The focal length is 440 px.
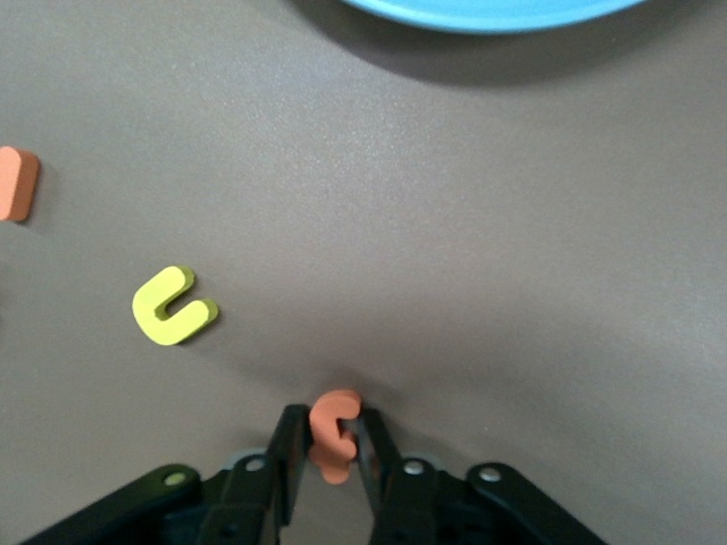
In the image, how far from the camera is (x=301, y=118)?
5.92 inches

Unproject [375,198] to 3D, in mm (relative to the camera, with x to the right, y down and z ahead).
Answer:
(3, -26, 150)

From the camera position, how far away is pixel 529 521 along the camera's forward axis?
0.279 feet

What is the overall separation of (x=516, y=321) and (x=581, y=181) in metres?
0.052

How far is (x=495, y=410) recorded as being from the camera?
0.153 metres

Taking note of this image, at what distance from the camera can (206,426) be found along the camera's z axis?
161mm

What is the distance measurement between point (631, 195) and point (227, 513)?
5.88 inches

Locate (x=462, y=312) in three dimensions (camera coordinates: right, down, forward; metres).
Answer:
(0.033, 0.013, 0.151)

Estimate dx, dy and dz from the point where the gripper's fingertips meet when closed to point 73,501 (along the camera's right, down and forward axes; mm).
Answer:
(-102, 27, 3)

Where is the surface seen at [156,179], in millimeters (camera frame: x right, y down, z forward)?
(-75, -34, 155)

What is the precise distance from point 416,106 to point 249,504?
126 mm

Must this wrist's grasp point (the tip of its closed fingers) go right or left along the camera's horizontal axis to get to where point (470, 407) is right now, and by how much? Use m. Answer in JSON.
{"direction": "right", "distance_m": 0.047}

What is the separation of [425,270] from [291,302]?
4.8cm

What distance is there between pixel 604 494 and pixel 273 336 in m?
0.129

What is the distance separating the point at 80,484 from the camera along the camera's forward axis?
166mm

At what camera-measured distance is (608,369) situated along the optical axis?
14.9 centimetres

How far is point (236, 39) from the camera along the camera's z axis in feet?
0.492

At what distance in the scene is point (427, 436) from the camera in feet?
0.508

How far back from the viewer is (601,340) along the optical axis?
14.8 centimetres

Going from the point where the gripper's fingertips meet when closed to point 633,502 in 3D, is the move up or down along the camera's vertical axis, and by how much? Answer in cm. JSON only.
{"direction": "down", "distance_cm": 2.0}

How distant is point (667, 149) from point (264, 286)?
0.469ft

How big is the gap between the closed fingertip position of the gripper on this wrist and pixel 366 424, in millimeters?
27
